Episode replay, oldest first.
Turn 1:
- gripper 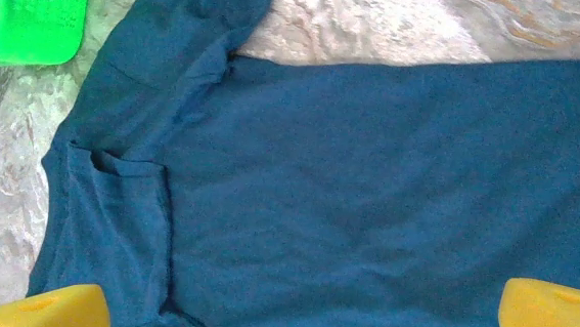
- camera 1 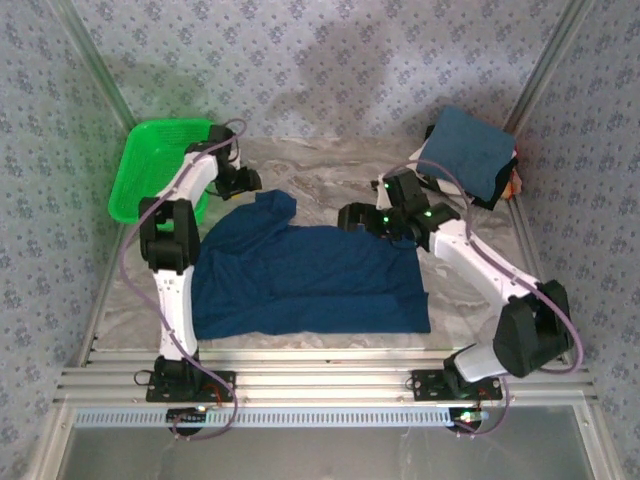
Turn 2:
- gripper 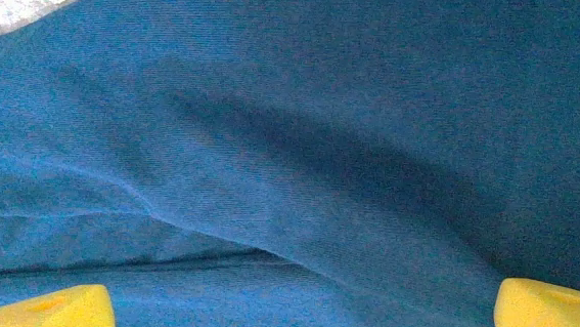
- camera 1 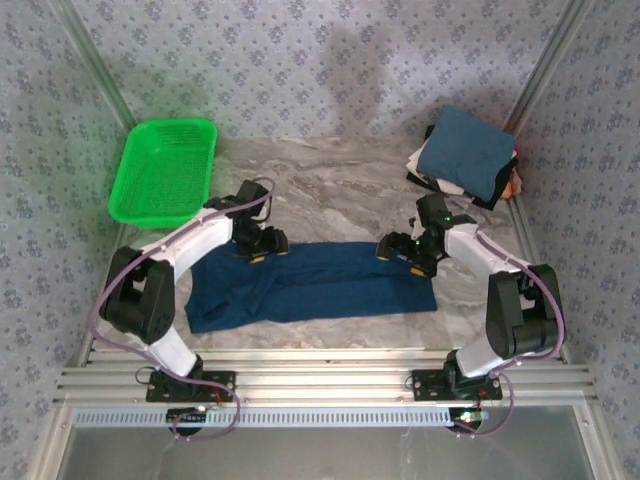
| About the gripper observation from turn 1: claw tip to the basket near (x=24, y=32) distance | 438 mm |
